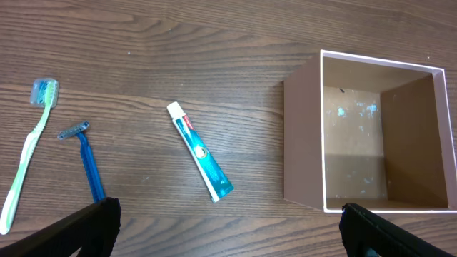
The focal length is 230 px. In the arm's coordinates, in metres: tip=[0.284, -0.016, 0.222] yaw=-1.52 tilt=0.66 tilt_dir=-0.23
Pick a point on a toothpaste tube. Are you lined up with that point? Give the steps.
Toothpaste tube: pixel (219, 185)
Spot straight below the gripper: (192, 182)
Error right in the picture: about 0.037 m
Error up in the picture: about -0.004 m
Picture right, in the arm's axes = (cos(yaw), sin(yaw)) = (cos(-1.52), sin(-1.52)) = (0.051, -0.999)
Picture up, in the arm's axes = (-sin(yaw), cos(yaw)) = (0.999, 0.051)
Move = error right * picture right + error up * picture up = 0.037 * (0.051, -0.999) + (-0.004) * (0.999, 0.051) = (-0.002, -0.037) m
Goal = tip + move = (0.284, -0.016) + (-0.002, -0.037) = (0.282, -0.053) m
Length of the move = sqrt((-0.002)^2 + (-0.037)^2) = 0.037 m
Lined up (within 0.02 m)? 0.037 >= 0.02, so no
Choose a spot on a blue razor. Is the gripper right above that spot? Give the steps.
Blue razor: pixel (75, 130)
Spot straight below the gripper: (192, 182)
Error right in the picture: about -0.145 m
Error up in the picture: about 0.061 m
Picture right, in the arm's axes = (cos(yaw), sin(yaw)) = (cos(-1.52), sin(-1.52)) = (0.051, -0.999)
Picture up, in the arm's axes = (-sin(yaw), cos(yaw)) = (0.999, 0.051)
Move = error right * picture right + error up * picture up = -0.145 * (0.051, -0.999) + 0.061 * (0.999, 0.051) = (0.054, 0.148) m
Goal = tip + move = (0.284, -0.016) + (0.054, 0.148) = (0.338, 0.132) m
Length of the move = sqrt(0.054^2 + 0.148^2) = 0.158 m
Lined up (within 0.02 m)? 0.158 >= 0.02, so no
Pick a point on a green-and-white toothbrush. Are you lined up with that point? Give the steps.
Green-and-white toothbrush: pixel (45, 89)
Spot straight below the gripper: (192, 182)
Error right in the picture: about -0.185 m
Error up in the picture: about 0.113 m
Picture right, in the arm's axes = (cos(yaw), sin(yaw)) = (cos(-1.52), sin(-1.52)) = (0.051, -0.999)
Picture up, in the arm's axes = (-sin(yaw), cos(yaw)) = (0.999, 0.051)
Move = error right * picture right + error up * picture up = -0.185 * (0.051, -0.999) + 0.113 * (0.999, 0.051) = (0.103, 0.191) m
Goal = tip + move = (0.284, -0.016) + (0.103, 0.191) = (0.387, 0.175) m
Length of the move = sqrt(0.103^2 + 0.191^2) = 0.217 m
Lined up (within 0.02 m)? 0.217 >= 0.02, so no
